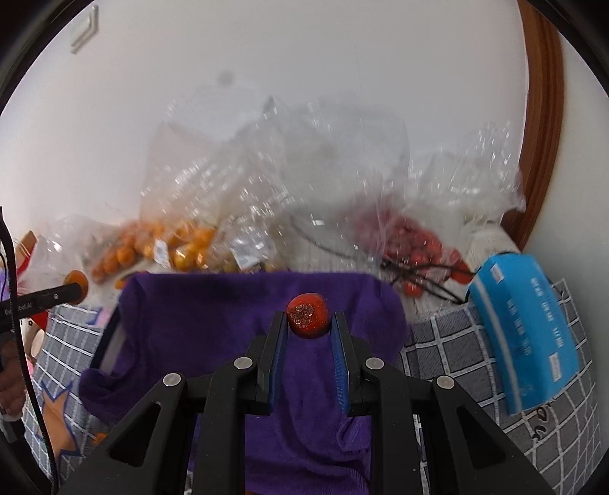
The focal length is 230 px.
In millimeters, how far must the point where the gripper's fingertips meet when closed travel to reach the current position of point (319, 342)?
93

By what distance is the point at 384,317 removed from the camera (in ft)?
0.64

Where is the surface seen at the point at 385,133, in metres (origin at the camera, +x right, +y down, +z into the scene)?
(0.111, -0.180, 0.290)

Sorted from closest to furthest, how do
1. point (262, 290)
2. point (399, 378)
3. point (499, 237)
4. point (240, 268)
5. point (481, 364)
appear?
point (399, 378), point (481, 364), point (262, 290), point (240, 268), point (499, 237)

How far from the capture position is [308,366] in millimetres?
197

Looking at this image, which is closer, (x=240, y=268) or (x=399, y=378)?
(x=399, y=378)

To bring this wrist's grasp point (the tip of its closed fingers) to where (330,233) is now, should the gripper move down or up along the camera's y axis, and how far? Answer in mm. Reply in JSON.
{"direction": "up", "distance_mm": 62}

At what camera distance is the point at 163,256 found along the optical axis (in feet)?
1.03

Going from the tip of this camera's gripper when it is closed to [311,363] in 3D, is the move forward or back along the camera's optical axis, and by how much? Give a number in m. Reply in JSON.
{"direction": "forward", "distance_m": 0.070}

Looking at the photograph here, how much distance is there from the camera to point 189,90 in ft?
0.81

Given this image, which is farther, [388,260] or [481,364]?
[388,260]

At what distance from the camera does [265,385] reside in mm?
67

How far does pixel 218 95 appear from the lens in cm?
25.7

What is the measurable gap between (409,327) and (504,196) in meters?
0.21

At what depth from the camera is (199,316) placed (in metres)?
0.25

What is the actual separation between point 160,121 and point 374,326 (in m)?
0.41

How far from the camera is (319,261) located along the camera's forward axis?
0.27 m

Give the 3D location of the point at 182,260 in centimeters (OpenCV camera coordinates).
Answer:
(-17.8, 0.2, 29.7)

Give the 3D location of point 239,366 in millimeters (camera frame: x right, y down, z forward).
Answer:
(-24, 37, 72)

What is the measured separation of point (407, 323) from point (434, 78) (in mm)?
330

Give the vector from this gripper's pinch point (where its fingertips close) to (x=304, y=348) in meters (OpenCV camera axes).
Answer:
(-0.005, 0.048, 0.080)

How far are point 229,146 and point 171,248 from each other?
0.17 metres

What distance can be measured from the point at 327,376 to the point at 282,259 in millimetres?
144

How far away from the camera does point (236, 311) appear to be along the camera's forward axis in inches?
9.75

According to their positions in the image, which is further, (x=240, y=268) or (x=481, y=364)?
(x=240, y=268)

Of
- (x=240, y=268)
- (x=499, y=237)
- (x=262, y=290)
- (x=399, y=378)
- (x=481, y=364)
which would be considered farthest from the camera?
(x=499, y=237)

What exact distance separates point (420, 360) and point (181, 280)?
0.28m
